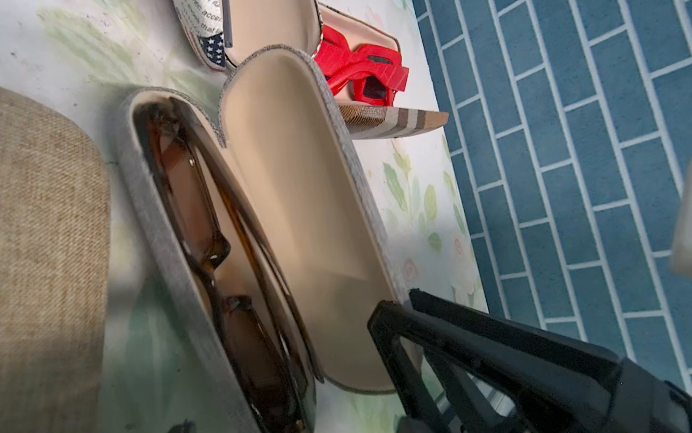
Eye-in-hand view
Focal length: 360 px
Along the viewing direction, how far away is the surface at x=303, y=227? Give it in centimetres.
16 cm
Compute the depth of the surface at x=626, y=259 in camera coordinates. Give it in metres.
0.51 m
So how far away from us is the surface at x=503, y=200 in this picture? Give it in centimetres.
58 cm
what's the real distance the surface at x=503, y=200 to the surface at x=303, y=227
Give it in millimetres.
481 mm
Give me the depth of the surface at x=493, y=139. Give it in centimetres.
58 cm
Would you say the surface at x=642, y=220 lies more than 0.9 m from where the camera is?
Nope
